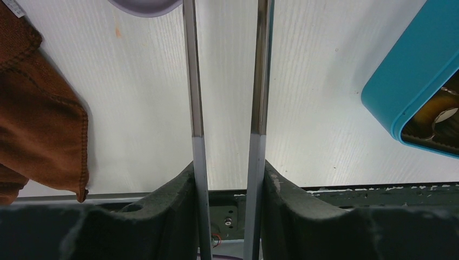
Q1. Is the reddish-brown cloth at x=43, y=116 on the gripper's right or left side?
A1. left

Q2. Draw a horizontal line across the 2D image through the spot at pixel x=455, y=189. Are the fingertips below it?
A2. no

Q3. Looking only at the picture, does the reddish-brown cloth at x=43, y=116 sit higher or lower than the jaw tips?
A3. higher

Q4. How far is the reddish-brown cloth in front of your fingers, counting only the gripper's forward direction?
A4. 0.061 m

